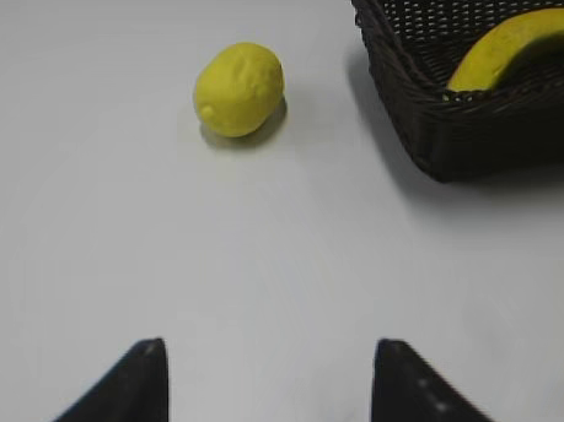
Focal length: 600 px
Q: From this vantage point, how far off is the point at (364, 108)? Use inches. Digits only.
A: 20.1
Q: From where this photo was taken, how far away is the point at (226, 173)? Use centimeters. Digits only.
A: 46.5
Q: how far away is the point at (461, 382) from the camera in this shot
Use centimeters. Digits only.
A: 35.9
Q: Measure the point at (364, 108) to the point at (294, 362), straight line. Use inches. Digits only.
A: 9.3
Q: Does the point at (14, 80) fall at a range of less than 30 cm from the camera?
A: No
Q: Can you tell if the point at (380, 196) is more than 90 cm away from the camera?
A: No
